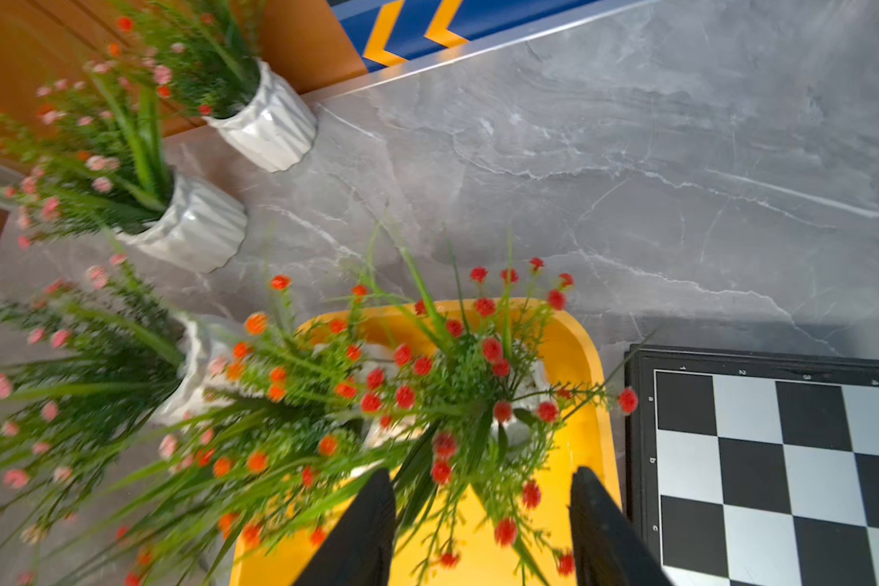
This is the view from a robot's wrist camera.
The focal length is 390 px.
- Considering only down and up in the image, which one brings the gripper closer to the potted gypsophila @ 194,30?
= up
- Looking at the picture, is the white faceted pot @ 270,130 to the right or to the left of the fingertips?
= left
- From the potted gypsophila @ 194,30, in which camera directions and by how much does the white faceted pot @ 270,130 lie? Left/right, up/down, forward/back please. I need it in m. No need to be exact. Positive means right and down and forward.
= [0.02, 0.05, 0.08]
